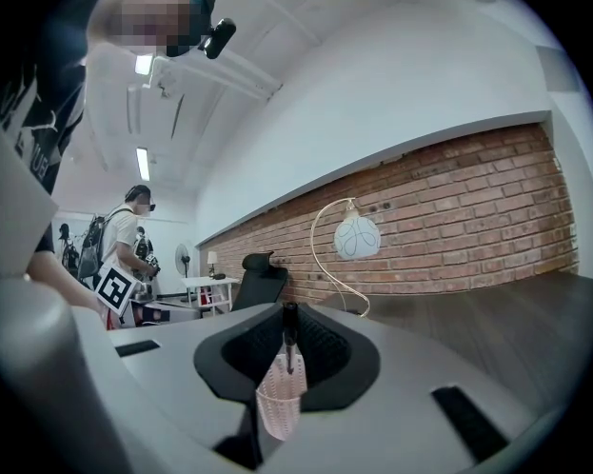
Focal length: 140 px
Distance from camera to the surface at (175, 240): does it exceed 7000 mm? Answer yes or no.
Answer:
No
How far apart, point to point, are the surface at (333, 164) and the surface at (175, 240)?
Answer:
4550 mm
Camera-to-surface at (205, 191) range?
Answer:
2963 mm
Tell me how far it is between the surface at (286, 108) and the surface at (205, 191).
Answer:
2824 mm
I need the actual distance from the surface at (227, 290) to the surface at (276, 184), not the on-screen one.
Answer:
1512 mm
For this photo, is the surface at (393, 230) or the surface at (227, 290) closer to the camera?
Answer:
The surface at (393, 230)
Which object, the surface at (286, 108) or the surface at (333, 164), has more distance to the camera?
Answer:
The surface at (286, 108)
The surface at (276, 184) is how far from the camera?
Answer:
1063 mm
